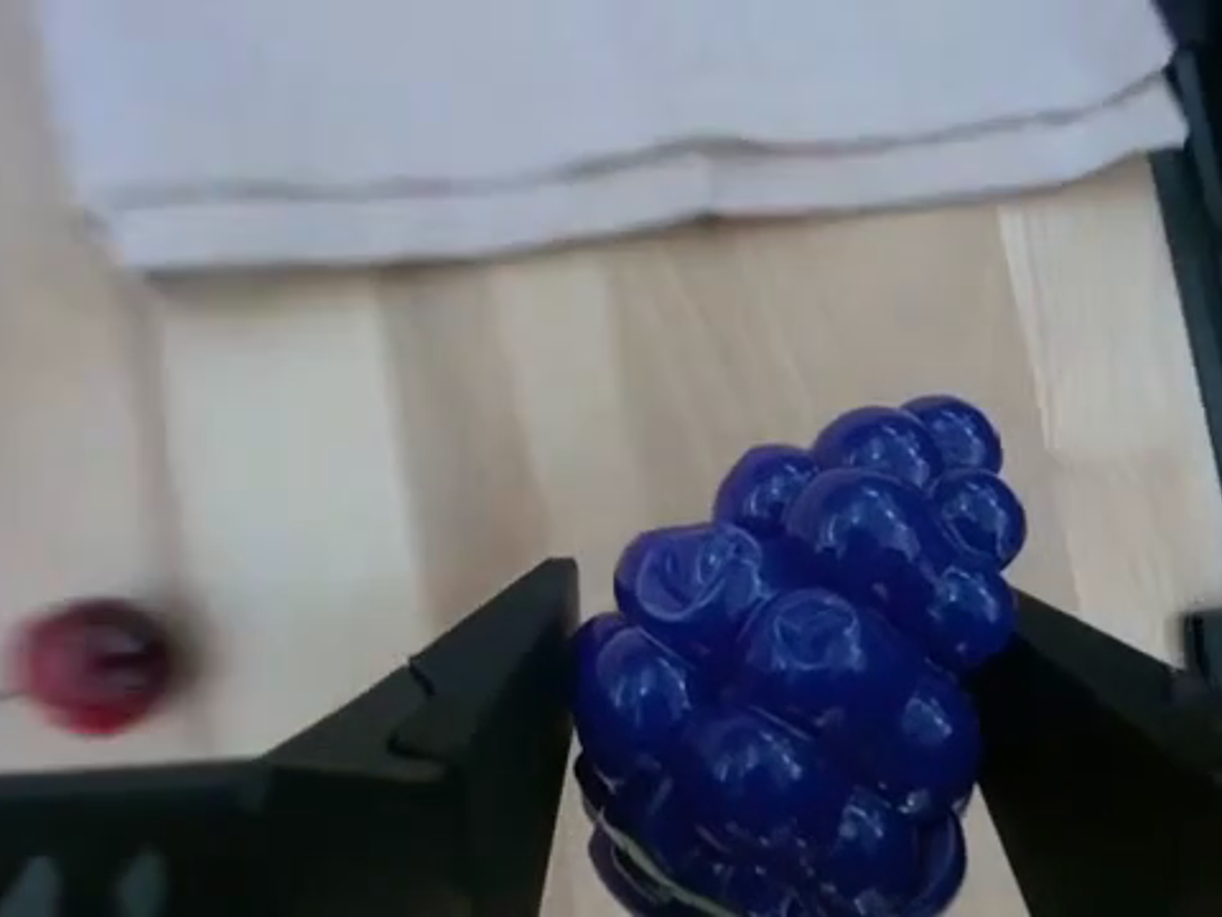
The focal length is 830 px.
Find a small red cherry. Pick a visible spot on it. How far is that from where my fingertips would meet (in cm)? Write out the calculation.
Where the fingertips would meet: at (778, 610), depth ≈ 11.0 cm
Small red cherry: at (98, 648), depth ≈ 13.7 cm
Ahead = object depth - fingertip depth = 13.7 - 11.0 = 2.7 cm
Right of the fingertips ≈ -11.1 cm
Down from the fingertips ≈ 1.1 cm
Distance = √(ahead² + right² + down²) = √(2.7² + (-11.1)² + 1.1²) = 11.5 cm
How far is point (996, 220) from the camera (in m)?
0.182
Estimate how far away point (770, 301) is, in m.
0.172
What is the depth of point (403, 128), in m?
0.159
